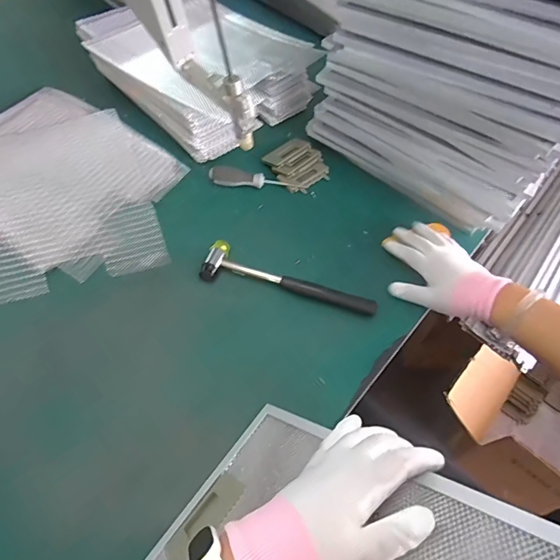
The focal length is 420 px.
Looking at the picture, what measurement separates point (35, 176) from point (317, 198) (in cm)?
43.1

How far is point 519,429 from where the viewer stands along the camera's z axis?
0.973 meters

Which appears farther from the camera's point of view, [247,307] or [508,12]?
[247,307]

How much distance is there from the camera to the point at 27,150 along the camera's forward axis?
0.652 m

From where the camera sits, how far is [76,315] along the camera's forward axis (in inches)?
21.80

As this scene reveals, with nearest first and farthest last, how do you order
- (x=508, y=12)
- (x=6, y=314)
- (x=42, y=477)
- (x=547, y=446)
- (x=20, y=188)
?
1. (x=508, y=12)
2. (x=42, y=477)
3. (x=6, y=314)
4. (x=20, y=188)
5. (x=547, y=446)

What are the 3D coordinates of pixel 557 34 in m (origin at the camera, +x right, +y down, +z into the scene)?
(0.272, -0.241, 0.414)

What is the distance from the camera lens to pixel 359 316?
22.18 inches

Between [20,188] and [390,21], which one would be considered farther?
[20,188]

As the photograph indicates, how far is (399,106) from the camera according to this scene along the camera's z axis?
1.961 ft

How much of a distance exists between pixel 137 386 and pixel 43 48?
0.947 metres

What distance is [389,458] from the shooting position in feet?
1.036

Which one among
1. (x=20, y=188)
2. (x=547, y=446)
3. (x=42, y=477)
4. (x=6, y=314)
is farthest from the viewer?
(x=547, y=446)

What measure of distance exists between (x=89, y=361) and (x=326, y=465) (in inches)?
13.77

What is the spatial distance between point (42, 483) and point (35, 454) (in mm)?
34

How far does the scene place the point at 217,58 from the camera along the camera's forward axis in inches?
28.16

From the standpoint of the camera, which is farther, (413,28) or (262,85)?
(262,85)

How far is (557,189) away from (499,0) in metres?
0.650

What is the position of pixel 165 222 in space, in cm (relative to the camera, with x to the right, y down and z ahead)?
(-17.0, -8.6, 62.6)

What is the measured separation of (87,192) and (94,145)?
9.4 cm

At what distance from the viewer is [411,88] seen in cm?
55.7

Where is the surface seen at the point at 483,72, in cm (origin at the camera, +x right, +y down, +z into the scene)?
(23.2, -23.6, 47.9)

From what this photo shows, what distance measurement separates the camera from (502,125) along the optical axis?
51.0 cm
